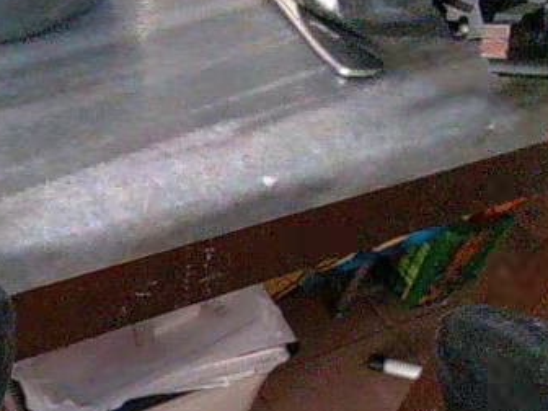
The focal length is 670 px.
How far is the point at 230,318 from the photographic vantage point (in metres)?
0.736

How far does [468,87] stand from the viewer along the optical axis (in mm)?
242

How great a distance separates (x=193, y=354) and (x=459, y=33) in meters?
0.532

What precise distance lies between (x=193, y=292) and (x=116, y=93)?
6.6 centimetres

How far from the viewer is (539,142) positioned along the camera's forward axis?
254mm

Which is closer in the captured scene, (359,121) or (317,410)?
(359,121)

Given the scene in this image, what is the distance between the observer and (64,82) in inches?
8.11

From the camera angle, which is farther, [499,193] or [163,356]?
[163,356]

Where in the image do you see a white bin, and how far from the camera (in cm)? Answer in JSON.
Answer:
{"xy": [141, 395], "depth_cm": 66.5}

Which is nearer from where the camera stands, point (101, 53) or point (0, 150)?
point (0, 150)

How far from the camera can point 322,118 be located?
0.214 meters

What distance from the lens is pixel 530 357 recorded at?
0.082 meters

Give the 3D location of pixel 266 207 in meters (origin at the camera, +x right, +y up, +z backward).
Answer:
(-0.003, -0.001, -0.194)

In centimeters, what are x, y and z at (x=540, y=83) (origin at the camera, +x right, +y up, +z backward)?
(9.2, 4.2, -25.4)

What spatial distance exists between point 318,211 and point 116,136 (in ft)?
0.215

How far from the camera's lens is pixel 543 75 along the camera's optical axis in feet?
0.728

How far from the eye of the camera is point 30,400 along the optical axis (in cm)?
61.4

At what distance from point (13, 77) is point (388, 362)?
90.2 cm
